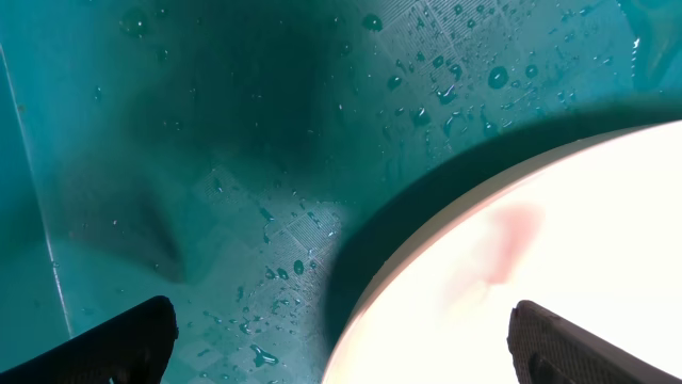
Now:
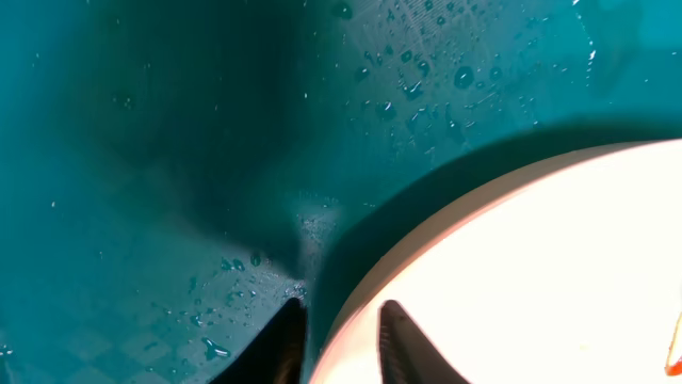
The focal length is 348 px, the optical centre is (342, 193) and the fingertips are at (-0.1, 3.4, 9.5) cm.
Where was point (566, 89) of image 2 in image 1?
[608, 80]
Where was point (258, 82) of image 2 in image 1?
[294, 98]
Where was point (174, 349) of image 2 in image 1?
[225, 355]
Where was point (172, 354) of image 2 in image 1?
[223, 361]
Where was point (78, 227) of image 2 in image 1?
[136, 241]
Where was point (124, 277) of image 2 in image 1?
[178, 288]
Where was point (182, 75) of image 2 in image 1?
[224, 96]
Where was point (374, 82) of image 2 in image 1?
[407, 89]
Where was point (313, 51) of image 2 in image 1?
[346, 64]
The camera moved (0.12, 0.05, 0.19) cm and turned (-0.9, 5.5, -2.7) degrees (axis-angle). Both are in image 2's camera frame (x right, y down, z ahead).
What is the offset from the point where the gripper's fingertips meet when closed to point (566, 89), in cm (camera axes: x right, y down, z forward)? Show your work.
Match in image 1: (608, 80)
Lens distortion: small
Corrected for the turn = (608, 80) rotated by (0.9, -5.5, 2.7) degrees = (564, 93)
Parallax in y = 93 - 89 = 4 px, too small to triangulate
Estimated depth ≈ 8.9 cm
Right of the camera = (x - centre x) * depth / focal length = (566 - 342) * 8.9 / 348 = 5.7 cm
Down from the camera = (y - centre y) * depth / focal length = (89 - 193) * 8.9 / 348 = -2.7 cm
From the fingertips = (right, down, depth) - fingertips = (5.7, -2.7, 8.9) - (-0.1, 3.4, 9.5) = (5.8, -6.1, -0.6) cm
Would the fingertips close on that exact spot? no
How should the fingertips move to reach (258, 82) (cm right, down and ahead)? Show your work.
Match in image 1: (294, 98)
Lens distortion: small
Corrected for the turn = (294, 98) rotated by (0.9, -5.5, 2.7) degrees = (264, 87)
Parallax in x = 264 - 258 = 6 px, too small to triangulate
Estimated depth ≈ 8.1 cm
Right of the camera = (x - centre x) * depth / focal length = (258 - 342) * 8.1 / 348 = -2.0 cm
Down from the camera = (y - centre y) * depth / focal length = (82 - 193) * 8.1 / 348 = -2.6 cm
From the fingertips = (right, down, depth) - fingertips = (-2.0, -2.6, 8.1) - (-0.1, 3.4, 9.5) = (-1.9, -6.0, -1.4) cm
Would the fingertips close on that exact spot? no
